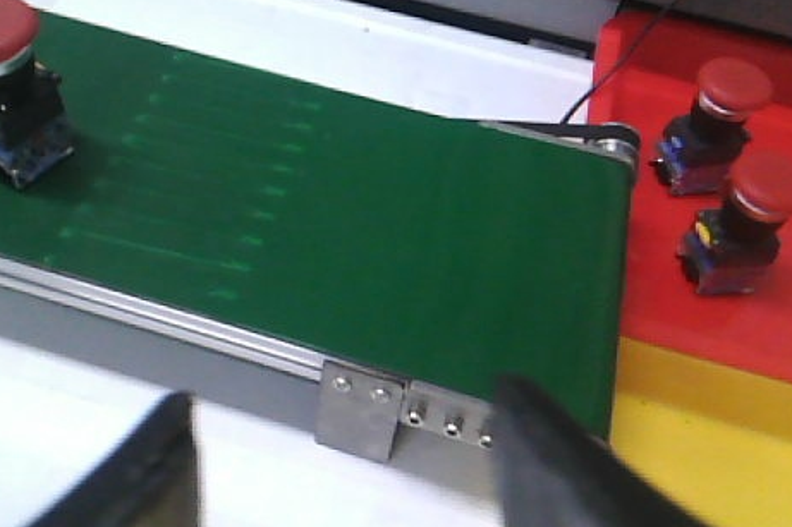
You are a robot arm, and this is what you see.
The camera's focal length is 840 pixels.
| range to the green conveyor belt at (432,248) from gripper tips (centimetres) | 25.3 |
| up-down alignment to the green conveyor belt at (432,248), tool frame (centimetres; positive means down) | 6.9 |
